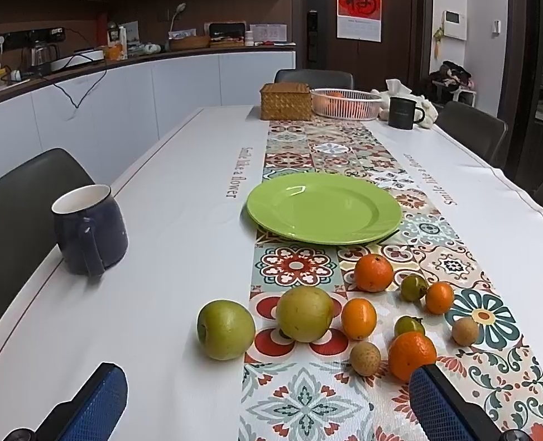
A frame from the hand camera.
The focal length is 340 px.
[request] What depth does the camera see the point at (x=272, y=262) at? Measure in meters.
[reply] 0.397
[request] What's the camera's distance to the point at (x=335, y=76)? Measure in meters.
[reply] 1.507
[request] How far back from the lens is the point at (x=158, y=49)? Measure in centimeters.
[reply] 203.5
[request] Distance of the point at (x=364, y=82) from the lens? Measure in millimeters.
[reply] 2448
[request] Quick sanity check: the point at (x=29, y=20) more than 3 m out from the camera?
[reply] no
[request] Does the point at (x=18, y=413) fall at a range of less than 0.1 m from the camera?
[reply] no
